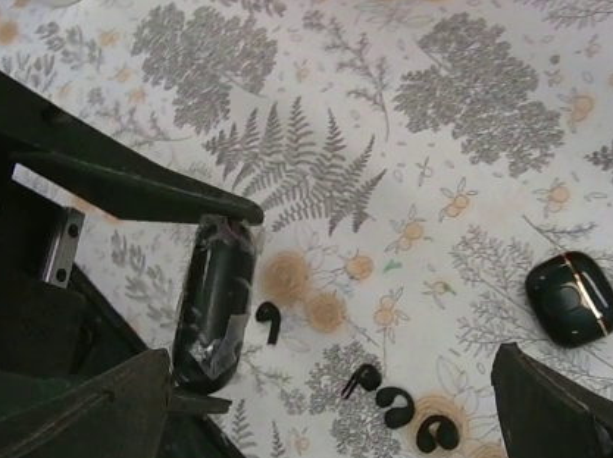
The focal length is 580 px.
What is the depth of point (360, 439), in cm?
37.9
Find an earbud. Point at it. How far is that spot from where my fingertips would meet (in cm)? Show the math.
Where the fingertips would meet: at (331, 361), depth ≈ 14.9 cm
Earbud: at (446, 438), depth ≈ 35.2 cm
Forward = object depth − fingertip depth = 35.2 − 14.9 = 20.3 cm
Right of the fingertips ≈ 6.8 cm
Down from the fingertips ≈ 7.3 cm
Distance = √(forward² + right² + down²) = √(20.3² + 6.8² + 7.3²) = 22.6 cm
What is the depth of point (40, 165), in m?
0.203
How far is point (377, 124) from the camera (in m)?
0.411
